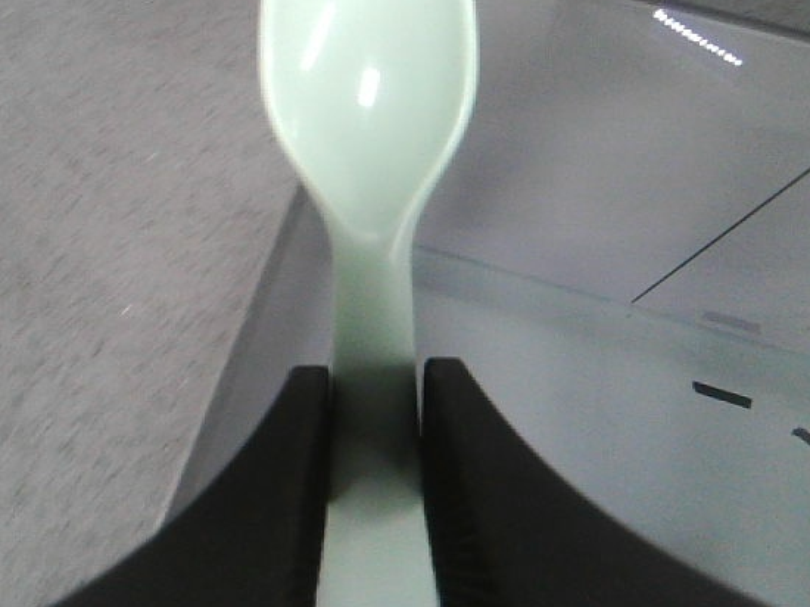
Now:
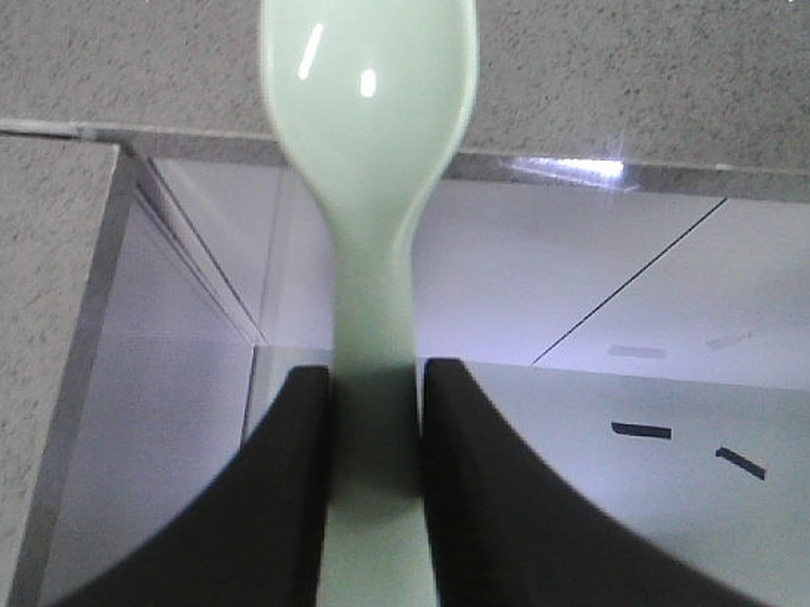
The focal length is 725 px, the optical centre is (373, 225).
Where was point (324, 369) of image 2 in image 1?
on the gripper
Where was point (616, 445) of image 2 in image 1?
[694, 404]
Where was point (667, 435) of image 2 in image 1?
[747, 404]
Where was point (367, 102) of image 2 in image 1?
moved
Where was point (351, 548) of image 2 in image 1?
moved
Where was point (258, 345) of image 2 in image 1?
hidden
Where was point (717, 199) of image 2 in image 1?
out of view
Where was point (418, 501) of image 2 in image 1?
moved
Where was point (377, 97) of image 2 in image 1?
moved
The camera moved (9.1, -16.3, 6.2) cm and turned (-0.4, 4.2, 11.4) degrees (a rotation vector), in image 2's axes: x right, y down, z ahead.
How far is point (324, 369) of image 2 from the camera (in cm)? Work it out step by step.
Same point in image 1: it moves with the camera, so can't triangulate
Depth by eye ≈ 11.3 cm
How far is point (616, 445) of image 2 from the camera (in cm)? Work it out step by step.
Same point in image 1: (694, 404)
Lens distortion: small
With the camera's turn undone = (694, 404) rotated by (0.4, -4.2, -11.4) degrees = (659, 334)
Parallax in y = 334 − 445 = -111 px
Pixels from centre = 334 − 225 = 109 px
Depth = (focal length × move down − pixels from centre × move ahead) ÷ parallax = (725 × (-16.3) − 109 × 6.2) ÷ (-111) = (-11817.5 − 675.8) ÷ (-111) = -12493.3 ÷ (-111) = 112.6 cm
